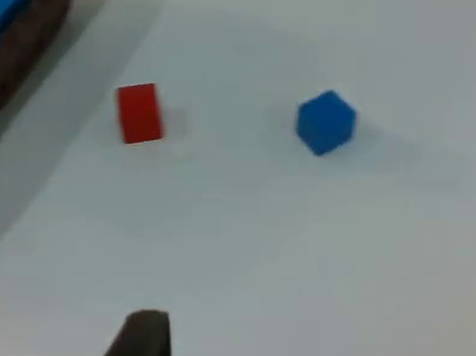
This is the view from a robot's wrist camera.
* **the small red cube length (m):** 0.04
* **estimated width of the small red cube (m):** 0.03
